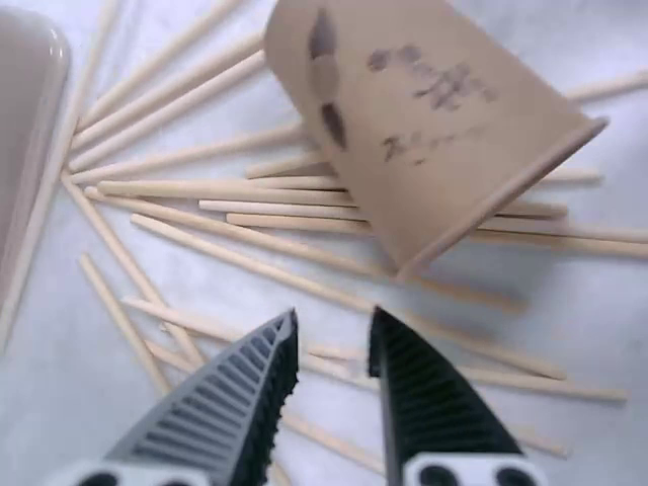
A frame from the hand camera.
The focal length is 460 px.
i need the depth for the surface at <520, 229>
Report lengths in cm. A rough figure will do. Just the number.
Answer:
18
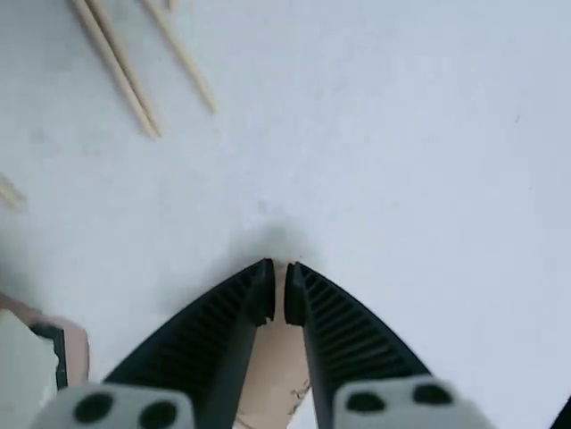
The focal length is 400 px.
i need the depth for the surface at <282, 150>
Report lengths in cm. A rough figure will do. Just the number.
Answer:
25
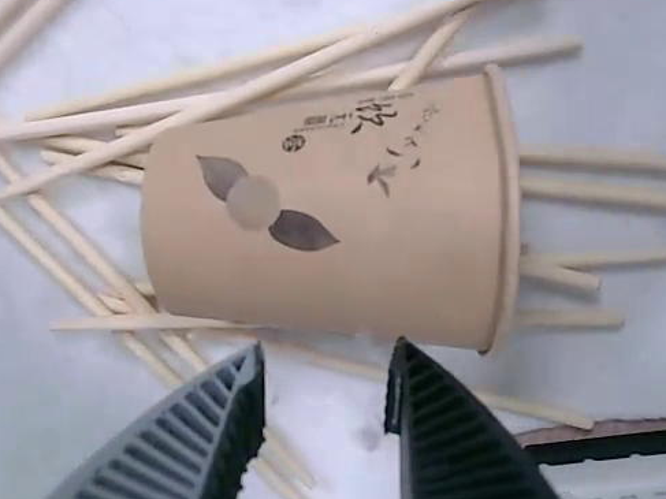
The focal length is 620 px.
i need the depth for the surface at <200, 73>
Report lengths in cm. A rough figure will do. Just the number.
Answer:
21
